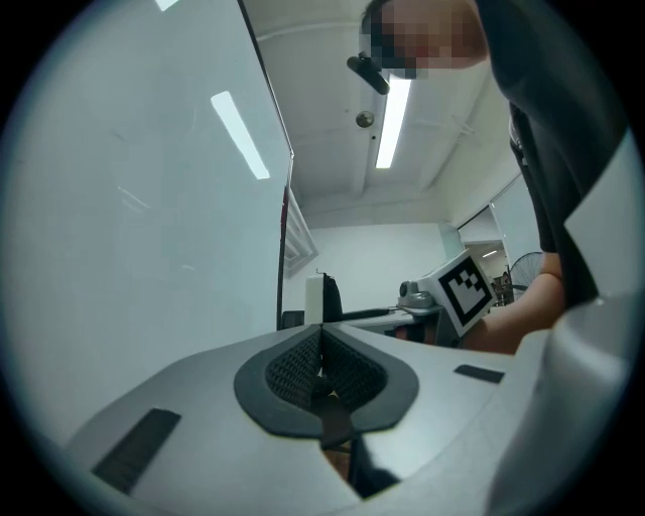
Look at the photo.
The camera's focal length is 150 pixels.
From where this photo was taken, how far away is point (210, 279)? [feet]
=> 0.5 ft
From where this photo was taken, how far away is point (424, 147)? [feet]
=> 6.4 ft
From where this photo was taken, how far away is point (375, 354)? [feet]
=> 0.2 ft
From where this photo was taken, how far away is point (464, 247)? [feet]
=> 7.4 ft
